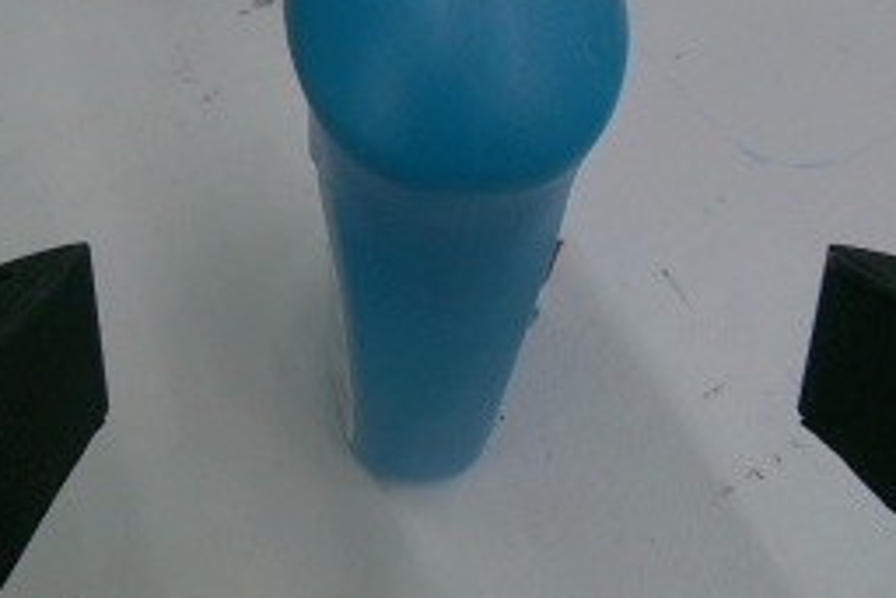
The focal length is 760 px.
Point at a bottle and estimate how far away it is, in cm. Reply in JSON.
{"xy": [456, 19], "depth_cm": 9.7}
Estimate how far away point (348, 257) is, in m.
0.133
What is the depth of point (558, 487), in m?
0.230
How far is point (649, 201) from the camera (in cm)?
28.7
